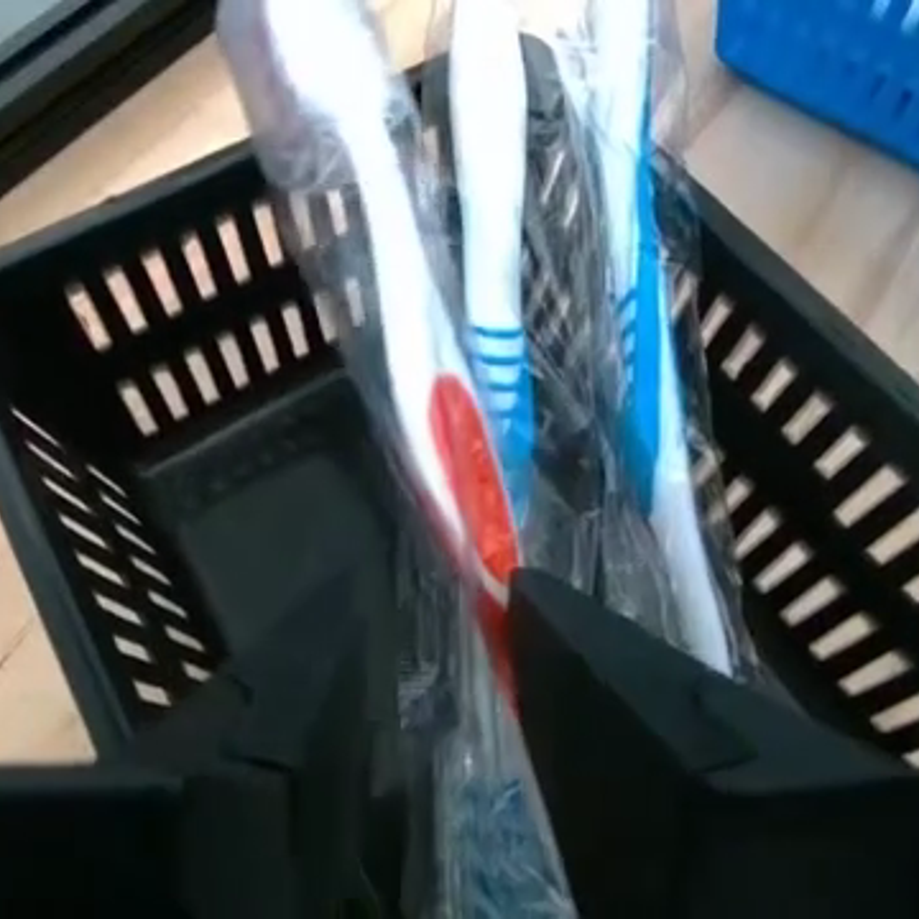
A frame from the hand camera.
<question>up or down in the picture so the gripper points at the black basket at pixel (151, 394)
Return JSON.</question>
<answer>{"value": "up"}</answer>
<question>wrist view, how much up or down to line the jaws with the toothbrush at pixel (488, 52) (inches)? Return JSON. Count up as positive.</question>
<answer>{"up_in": 2.8}</answer>
<question>Looking down the gripper's axis, how far ahead of the tips is the toothbrush at pixel (488, 52) (inches)? Return JSON.</question>
<answer>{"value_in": 1.8}</answer>
